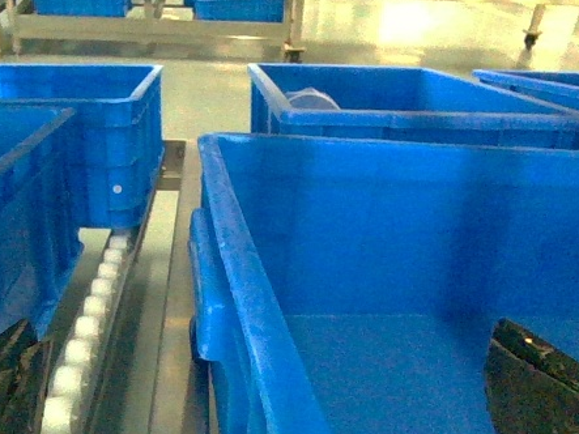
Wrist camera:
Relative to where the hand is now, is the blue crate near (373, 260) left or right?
right
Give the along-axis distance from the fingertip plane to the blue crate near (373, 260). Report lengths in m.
0.299
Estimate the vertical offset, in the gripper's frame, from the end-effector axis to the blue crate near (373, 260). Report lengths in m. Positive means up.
-0.187
